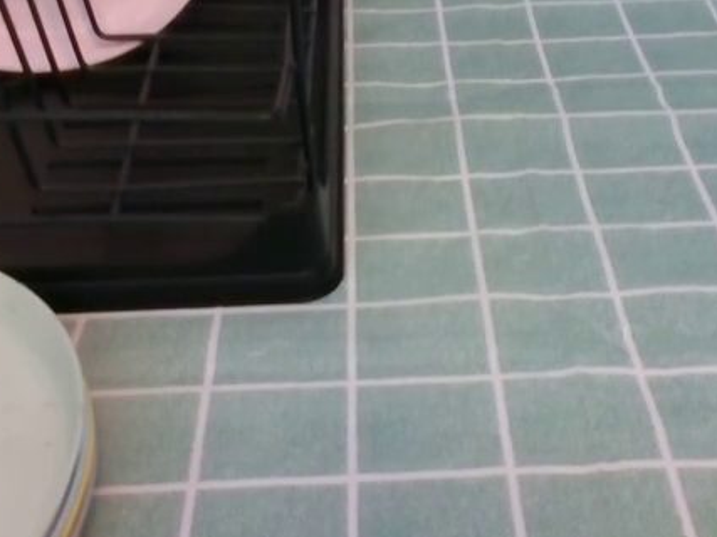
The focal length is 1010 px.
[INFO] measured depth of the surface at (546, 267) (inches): 15.2
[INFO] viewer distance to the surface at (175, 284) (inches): 14.5
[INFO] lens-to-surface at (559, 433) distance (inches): 13.0
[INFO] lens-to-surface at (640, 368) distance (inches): 13.7
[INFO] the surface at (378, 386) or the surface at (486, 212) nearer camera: surface at (378, 386)
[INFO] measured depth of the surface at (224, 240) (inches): 14.6
